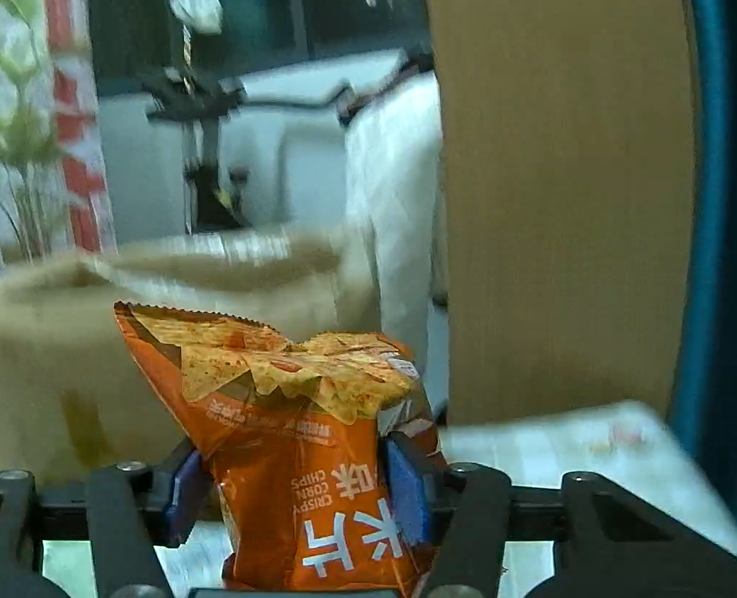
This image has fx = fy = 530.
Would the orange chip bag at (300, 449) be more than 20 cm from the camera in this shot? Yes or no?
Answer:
no
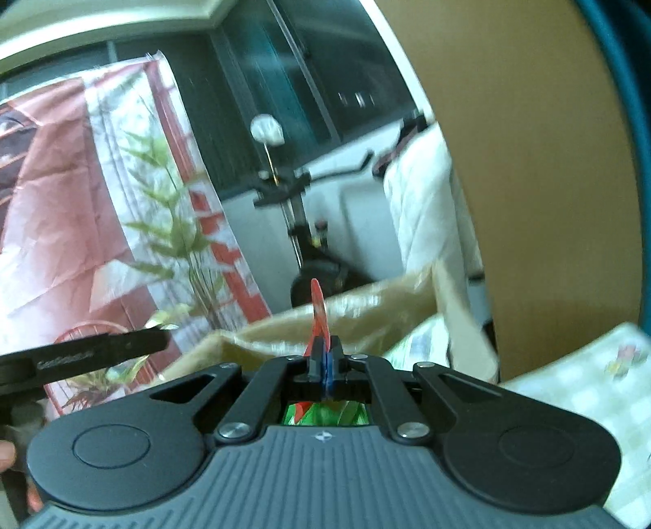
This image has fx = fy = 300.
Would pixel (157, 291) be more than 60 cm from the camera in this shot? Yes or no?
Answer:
yes
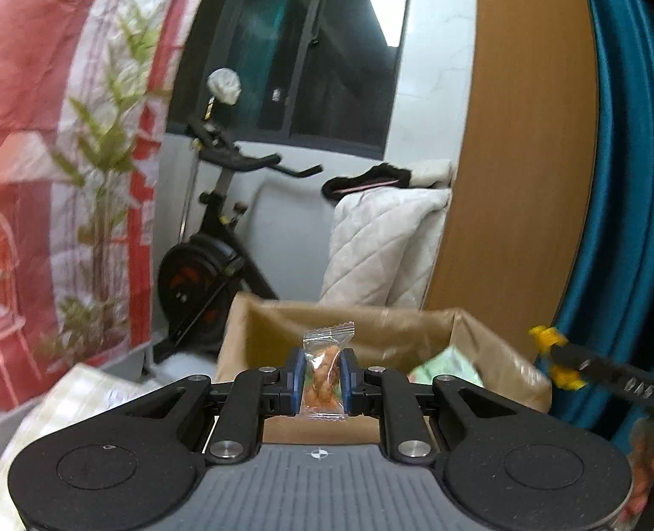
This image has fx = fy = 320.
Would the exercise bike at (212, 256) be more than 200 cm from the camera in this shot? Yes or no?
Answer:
no
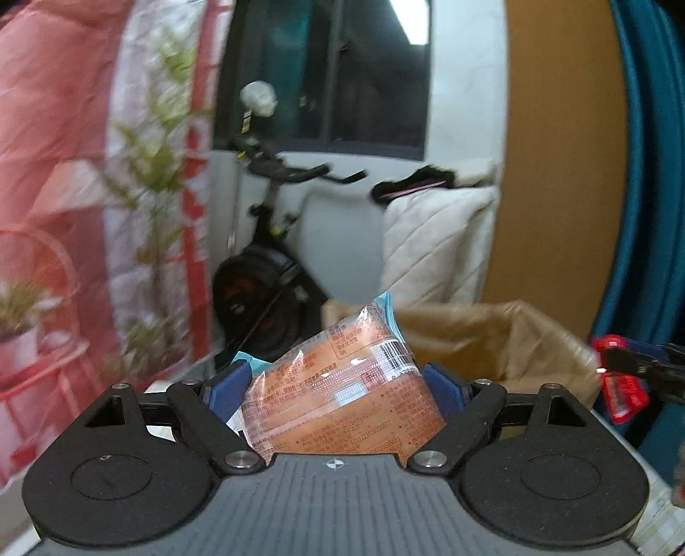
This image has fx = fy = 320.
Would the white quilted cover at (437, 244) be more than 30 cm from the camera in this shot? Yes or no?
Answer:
yes
